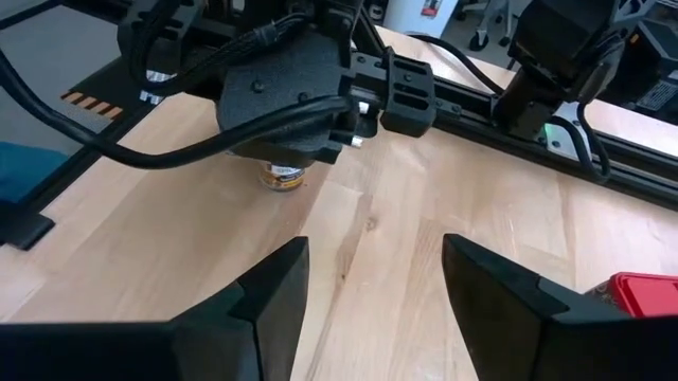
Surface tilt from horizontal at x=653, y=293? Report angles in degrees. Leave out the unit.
1
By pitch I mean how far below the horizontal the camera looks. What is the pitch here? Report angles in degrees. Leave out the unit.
51
